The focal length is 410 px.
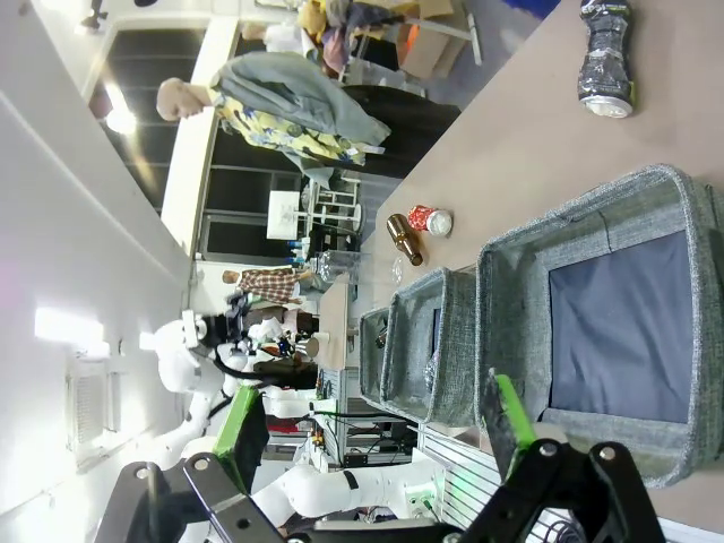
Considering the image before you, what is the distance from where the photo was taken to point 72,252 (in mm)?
2303

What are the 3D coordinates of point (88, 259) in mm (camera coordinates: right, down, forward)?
(-2016, -154, 2562)

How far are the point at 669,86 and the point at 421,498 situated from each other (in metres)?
1.019

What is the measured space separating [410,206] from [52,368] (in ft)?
7.878

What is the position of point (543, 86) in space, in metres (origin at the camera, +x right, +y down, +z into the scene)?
(0.245, -0.262, 0.475)

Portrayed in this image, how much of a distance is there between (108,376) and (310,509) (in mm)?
2781

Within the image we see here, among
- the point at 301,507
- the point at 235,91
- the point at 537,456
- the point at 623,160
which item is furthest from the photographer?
the point at 235,91

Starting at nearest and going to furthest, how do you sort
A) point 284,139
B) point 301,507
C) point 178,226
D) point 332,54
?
point 301,507, point 284,139, point 332,54, point 178,226

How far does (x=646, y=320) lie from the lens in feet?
1.005

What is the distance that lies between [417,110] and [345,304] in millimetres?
1414

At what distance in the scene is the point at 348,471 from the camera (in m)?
1.015

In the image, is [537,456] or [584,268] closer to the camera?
[537,456]

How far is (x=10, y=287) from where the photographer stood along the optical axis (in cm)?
158.7

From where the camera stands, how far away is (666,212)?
280mm

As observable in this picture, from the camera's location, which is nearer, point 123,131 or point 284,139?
point 284,139

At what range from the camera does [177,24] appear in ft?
14.416

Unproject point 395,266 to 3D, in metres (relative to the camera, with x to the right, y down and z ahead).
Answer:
(0.087, -0.037, 1.079)

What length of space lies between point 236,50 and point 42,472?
5097mm

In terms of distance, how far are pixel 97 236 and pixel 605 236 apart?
325.8cm

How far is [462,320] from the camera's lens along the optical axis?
1.744 ft

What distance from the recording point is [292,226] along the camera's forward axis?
4.770 m

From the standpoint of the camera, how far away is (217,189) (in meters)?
5.199
